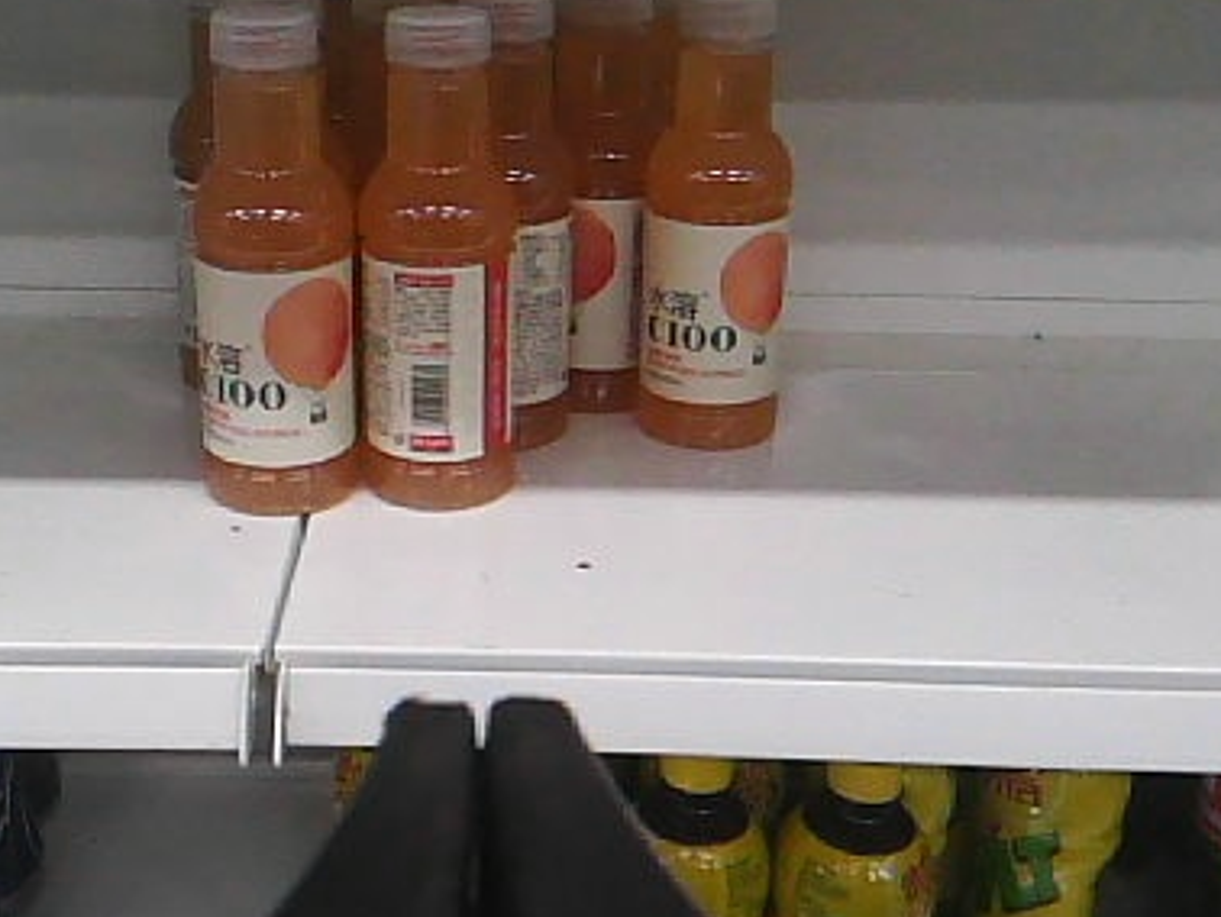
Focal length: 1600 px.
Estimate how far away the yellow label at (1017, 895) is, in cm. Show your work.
True span ~ 5.7 cm
Edges: (965, 885), (1089, 911)
Span in pixels = sqrt((1089 - 965)**2 + (911 - 885)**2) = 127 px
Depth = focal length * true span / span in pixels = 1600 * 5.7 / 127 = 71.8 cm
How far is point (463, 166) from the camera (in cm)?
61.4
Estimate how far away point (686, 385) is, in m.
0.706
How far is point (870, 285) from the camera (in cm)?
85.4
